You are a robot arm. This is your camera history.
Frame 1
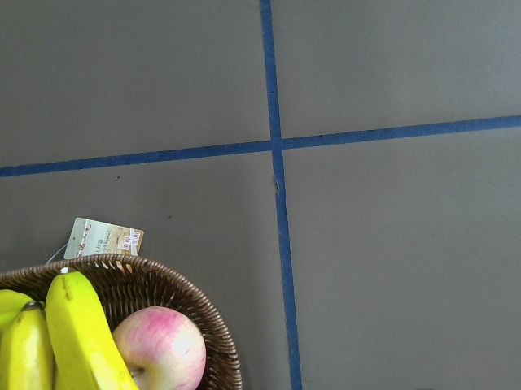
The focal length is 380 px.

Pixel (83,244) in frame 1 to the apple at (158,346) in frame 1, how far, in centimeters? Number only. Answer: 13.8
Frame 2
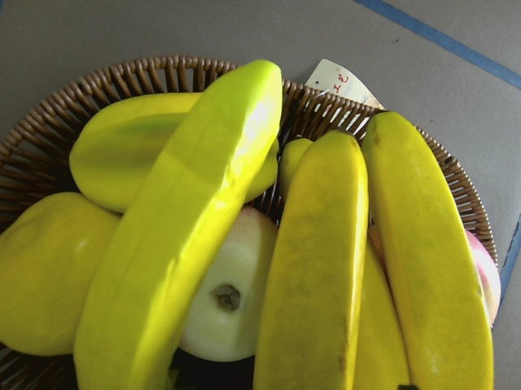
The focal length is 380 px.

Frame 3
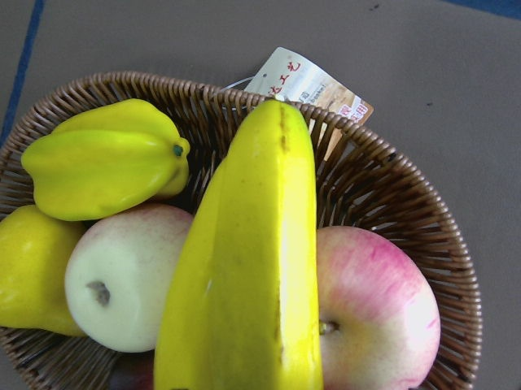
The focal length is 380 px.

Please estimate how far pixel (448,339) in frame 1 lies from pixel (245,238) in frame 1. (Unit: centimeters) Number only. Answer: 20.7
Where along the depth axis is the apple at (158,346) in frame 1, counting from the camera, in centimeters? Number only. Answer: 28.7
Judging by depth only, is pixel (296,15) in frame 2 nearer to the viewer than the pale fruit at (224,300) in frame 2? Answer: nope
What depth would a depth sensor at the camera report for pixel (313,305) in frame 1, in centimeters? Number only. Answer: 35.5
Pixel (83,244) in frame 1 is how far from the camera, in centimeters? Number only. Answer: 36.4
